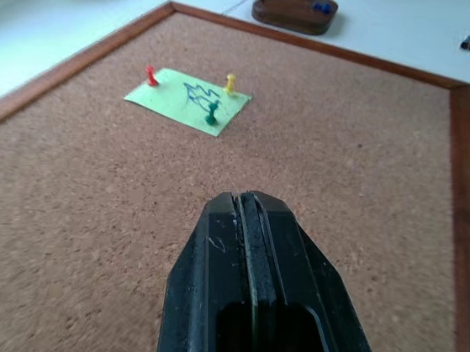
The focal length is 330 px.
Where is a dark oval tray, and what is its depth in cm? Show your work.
Location: (277, 18)
Edge pixels: (256, 1), (332, 20)
Apparent size = √((332 − 256)² + (20 − 1)²) = 78 px
True size ≈ 8.1 cm
Depth = focal length × true size ÷ apparent size = 330 × 8.1 ÷ 78 = 34.3 cm
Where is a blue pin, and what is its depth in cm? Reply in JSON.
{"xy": [322, 7], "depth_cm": 34.4}
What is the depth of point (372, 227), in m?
0.170
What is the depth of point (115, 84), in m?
0.243
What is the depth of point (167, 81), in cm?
25.0
